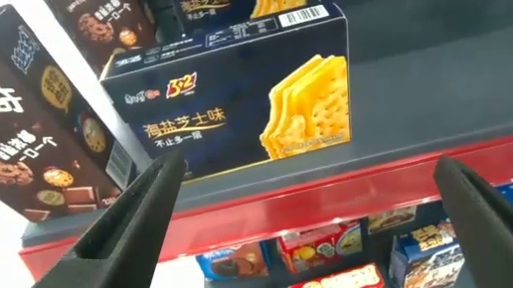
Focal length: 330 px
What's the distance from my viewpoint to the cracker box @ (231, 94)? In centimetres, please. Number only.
21.1
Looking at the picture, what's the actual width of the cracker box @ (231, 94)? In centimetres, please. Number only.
9.8
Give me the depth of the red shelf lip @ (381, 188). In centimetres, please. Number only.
24.9
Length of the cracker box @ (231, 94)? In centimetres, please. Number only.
14.8
